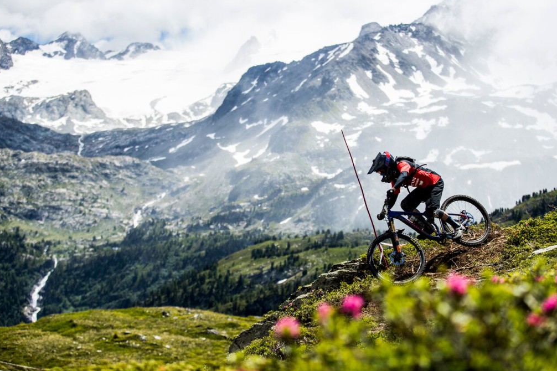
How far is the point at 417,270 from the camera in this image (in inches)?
614

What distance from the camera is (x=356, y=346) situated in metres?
11.1

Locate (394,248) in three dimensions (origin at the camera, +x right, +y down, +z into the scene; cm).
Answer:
(468, 256, 1631)

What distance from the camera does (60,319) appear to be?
69.3 meters

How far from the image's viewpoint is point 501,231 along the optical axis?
18410mm

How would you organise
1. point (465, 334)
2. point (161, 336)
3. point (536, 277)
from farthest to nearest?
point (161, 336), point (536, 277), point (465, 334)

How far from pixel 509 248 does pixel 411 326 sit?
14.2 metres

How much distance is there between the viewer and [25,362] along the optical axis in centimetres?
4039

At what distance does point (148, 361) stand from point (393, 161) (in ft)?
38.4

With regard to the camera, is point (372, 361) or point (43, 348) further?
point (43, 348)

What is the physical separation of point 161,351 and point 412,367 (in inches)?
1989

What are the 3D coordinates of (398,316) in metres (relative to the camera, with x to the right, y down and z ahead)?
(1.26, 1.38, 4.26)

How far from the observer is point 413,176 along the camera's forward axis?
16053mm

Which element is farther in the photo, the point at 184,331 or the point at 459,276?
the point at 184,331

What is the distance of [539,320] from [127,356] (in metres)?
48.4

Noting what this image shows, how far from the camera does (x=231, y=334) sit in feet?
220

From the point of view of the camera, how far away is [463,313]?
455cm

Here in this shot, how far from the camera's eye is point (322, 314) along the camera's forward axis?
16.2 feet

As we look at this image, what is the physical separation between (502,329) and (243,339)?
18.9 meters

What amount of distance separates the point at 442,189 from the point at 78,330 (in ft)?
198

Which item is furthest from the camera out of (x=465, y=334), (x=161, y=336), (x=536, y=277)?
(x=161, y=336)

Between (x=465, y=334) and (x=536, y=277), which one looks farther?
(x=536, y=277)

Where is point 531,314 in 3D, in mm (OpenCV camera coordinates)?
(2870, 1468, 4590)
